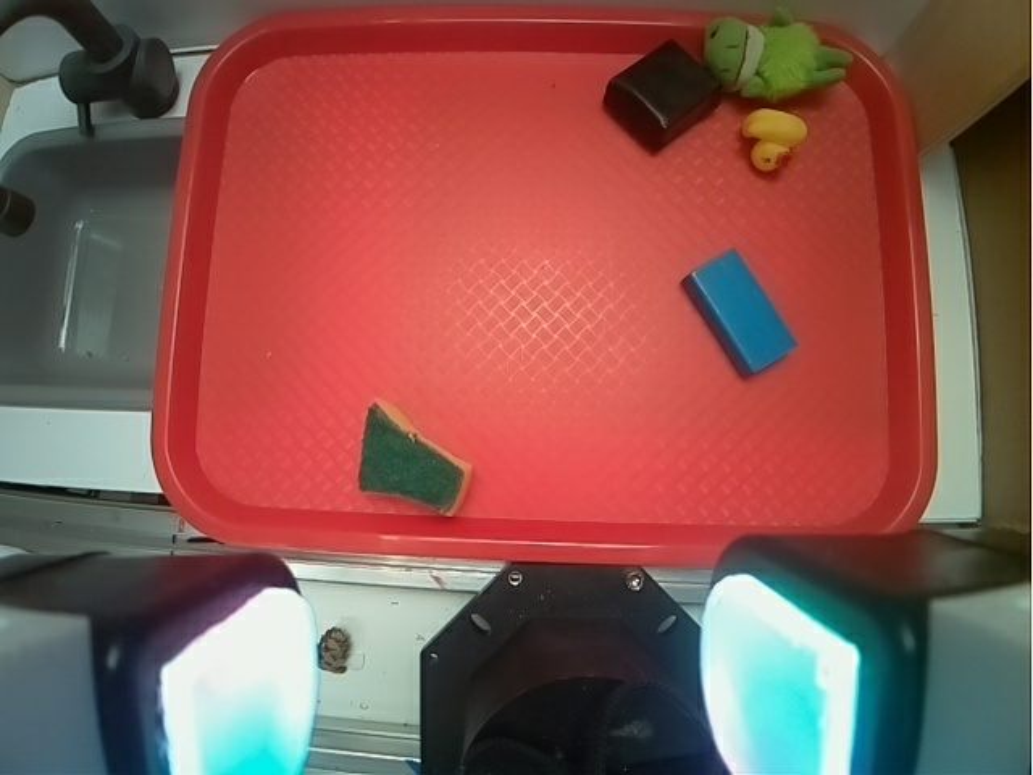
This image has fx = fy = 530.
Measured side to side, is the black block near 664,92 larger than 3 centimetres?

yes

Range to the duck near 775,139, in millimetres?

~273 millimetres

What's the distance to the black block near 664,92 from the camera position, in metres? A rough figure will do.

~0.28 metres

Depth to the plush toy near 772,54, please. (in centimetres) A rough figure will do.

~27 centimetres

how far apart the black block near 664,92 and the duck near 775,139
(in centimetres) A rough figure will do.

~6 centimetres

